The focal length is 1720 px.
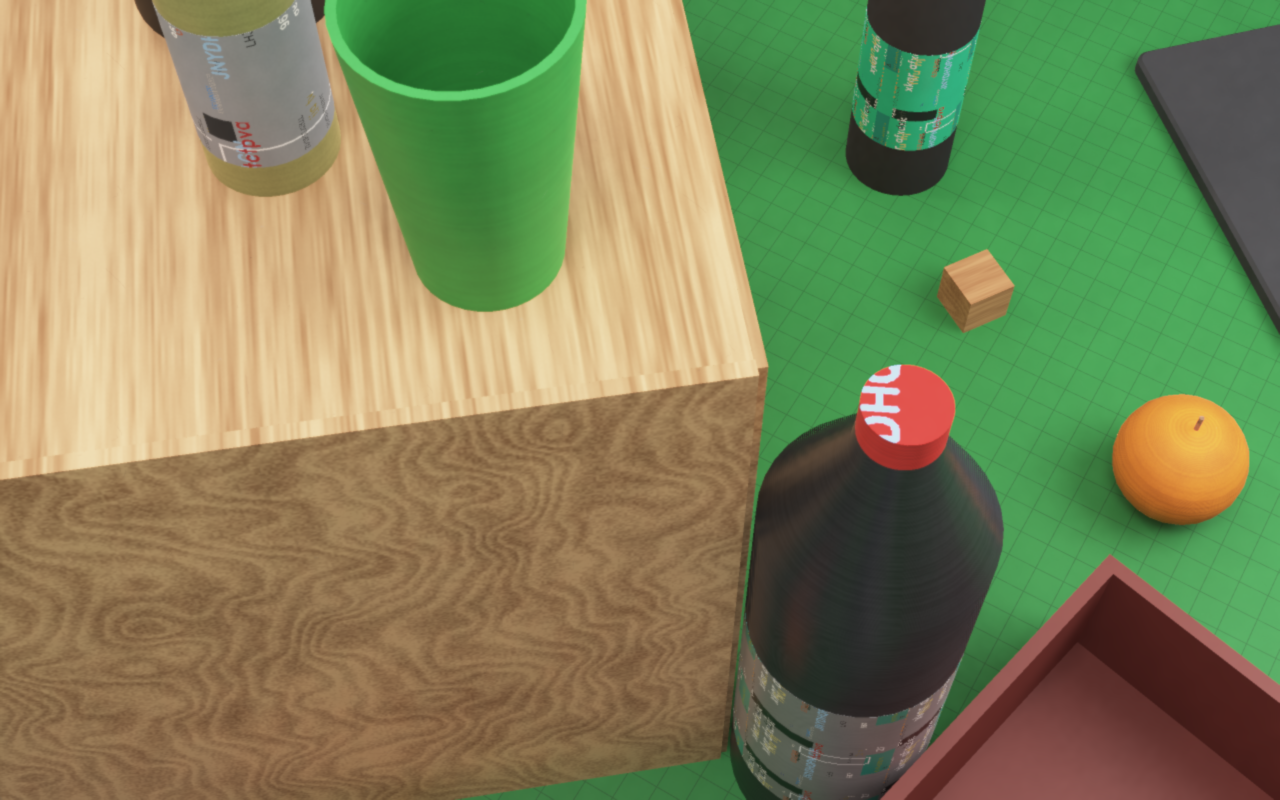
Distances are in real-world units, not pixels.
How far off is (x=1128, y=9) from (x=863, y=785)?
56.5cm

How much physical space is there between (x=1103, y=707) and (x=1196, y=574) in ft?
0.300

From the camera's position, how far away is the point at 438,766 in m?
0.757

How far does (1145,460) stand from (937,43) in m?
0.235

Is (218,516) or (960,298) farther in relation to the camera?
(960,298)

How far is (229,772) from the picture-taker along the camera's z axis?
2.375ft

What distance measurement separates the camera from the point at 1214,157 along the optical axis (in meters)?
0.980

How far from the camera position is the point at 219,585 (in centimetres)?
58.1

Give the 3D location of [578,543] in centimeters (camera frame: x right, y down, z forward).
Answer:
(-2.1, 5.0, 59.7)

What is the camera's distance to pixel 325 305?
0.536 meters

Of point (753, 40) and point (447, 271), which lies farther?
point (753, 40)

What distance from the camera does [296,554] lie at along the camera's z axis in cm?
57.1

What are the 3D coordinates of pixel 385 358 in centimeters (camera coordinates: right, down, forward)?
(-7.8, -1.3, 52.6)

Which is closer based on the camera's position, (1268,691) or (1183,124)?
(1268,691)

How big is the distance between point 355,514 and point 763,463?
0.370 metres

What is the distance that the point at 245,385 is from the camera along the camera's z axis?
20.51 inches

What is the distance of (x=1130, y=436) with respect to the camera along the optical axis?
0.844m
